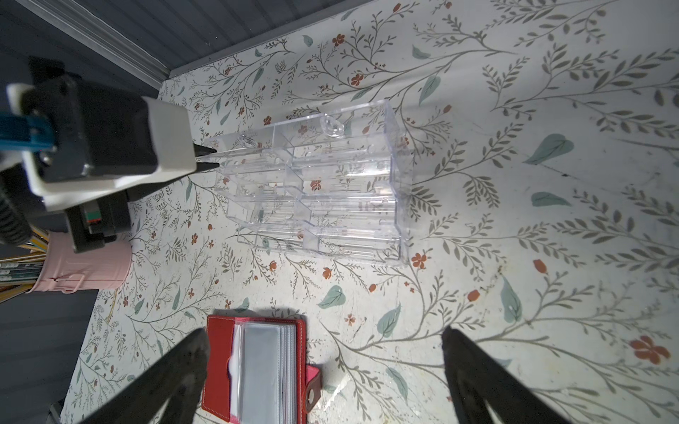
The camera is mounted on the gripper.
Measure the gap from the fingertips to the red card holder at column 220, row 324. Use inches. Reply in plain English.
Estimated at 11 inches.

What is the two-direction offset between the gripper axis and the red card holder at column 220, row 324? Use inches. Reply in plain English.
The gripper should go 6 inches left and 7 inches down.

